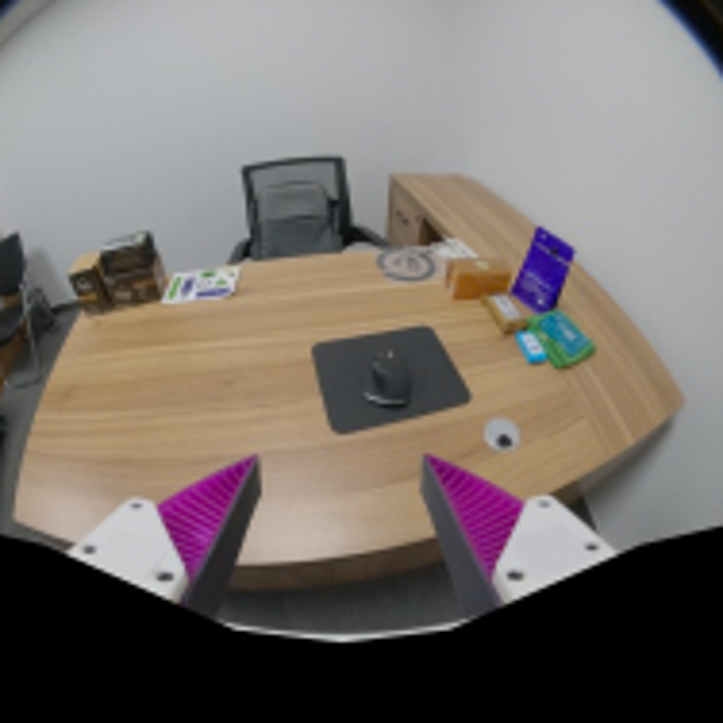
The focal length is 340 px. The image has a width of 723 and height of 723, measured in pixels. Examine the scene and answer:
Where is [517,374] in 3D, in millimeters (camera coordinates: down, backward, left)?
(31, -629, -315)

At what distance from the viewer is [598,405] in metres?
0.576

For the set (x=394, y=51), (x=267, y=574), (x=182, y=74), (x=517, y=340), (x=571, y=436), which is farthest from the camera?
(x=394, y=51)

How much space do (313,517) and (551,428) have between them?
440mm

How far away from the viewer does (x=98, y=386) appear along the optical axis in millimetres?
541

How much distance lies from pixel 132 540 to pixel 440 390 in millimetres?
564

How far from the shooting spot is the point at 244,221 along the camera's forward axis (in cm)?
179.8

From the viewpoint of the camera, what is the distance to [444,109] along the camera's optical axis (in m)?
1.521

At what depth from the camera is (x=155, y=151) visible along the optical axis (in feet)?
4.361

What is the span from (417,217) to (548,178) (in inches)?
23.32

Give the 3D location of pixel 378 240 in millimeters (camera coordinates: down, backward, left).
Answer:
(-472, -1259, -72)

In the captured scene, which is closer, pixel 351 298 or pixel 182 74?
pixel 351 298

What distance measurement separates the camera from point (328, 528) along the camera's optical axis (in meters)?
0.422

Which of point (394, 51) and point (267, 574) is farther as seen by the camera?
point (394, 51)

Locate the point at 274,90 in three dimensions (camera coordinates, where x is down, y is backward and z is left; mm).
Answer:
(-1403, -1280, 433)

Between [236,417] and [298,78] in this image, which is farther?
[298,78]

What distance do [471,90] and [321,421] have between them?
183.3 centimetres

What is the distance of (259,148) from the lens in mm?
1505

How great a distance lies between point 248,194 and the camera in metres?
1.149

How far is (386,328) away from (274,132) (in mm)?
1476

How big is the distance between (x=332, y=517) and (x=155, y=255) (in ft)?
2.353

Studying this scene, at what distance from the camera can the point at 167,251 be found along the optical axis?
1789mm

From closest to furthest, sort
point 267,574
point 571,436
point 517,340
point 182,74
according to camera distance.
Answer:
point 267,574 < point 571,436 < point 517,340 < point 182,74
